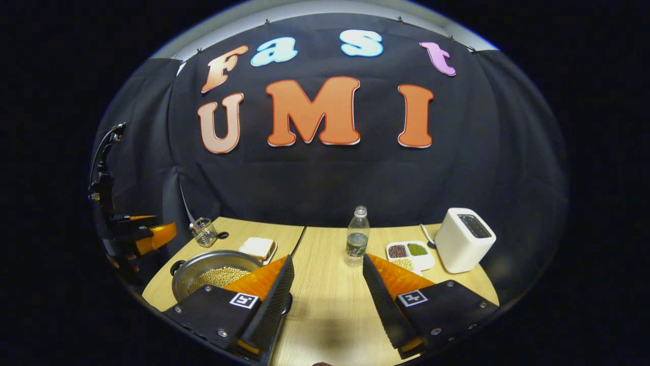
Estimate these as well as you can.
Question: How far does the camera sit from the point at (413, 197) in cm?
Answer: 62.7cm

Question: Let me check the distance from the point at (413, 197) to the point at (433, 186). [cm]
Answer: 10.9cm

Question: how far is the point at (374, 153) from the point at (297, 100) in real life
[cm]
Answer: 35.2cm

